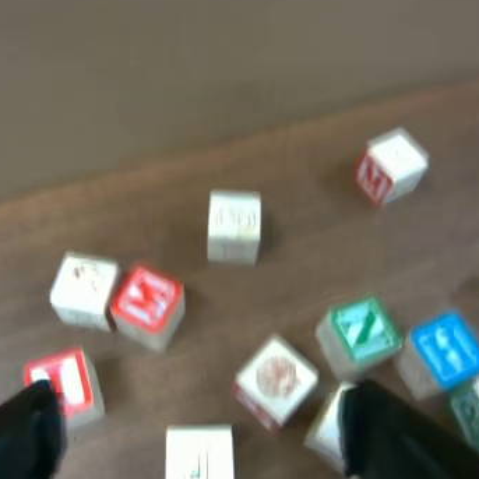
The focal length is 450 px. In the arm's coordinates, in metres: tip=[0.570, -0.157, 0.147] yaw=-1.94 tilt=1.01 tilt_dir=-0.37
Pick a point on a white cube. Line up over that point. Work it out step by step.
White cube: at (201, 458)
Where the gripper would land: (206, 464)
Error right in the picture ≈ -0.002 m
Error up in the picture ≈ 0.002 m
Picture right, in the arm's axes = (cos(yaw), sin(yaw)) = (cos(-1.94), sin(-1.94)) = (-0.361, -0.933)
Picture up, in the arm's axes = (-sin(yaw), cos(yaw)) = (0.933, -0.361)
Move = error right · picture right + error up · picture up = -0.002 · (-0.361, -0.933) + 0.002 · (0.933, -0.361) = (0.003, 0.001) m
New position = tip + move = (0.570, -0.157) + (0.003, 0.001) = (0.573, -0.156) m
Distance to move = √(0.003² + 0.001²) = 0.003 m
Lined up to begin with (within 0.02 m)? 0.003 < 0.02, so yes
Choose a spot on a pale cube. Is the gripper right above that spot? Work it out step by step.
Pale cube: at (84, 289)
Where the gripper would land: (206, 464)
Error right in the picture ≈ -0.066 m
Error up in the picture ≈ 0.084 m
Picture right, in the arm's axes = (cos(yaw), sin(yaw)) = (cos(-1.94), sin(-1.94)) = (-0.361, -0.933)
Picture up, in the arm's axes = (-sin(yaw), cos(yaw)) = (0.933, -0.361)
Move = error right · picture right + error up · picture up = -0.066 · (-0.361, -0.933) + 0.084 · (0.933, -0.361) = (0.102, 0.031) m
New position = tip + move = (0.570, -0.157) + (0.102, 0.031) = (0.672, -0.126) m
Distance to move = √(0.102² + 0.031²) = 0.107 m
Lined up (within 0.02 m)? 0.107 ≥ 0.02, so no
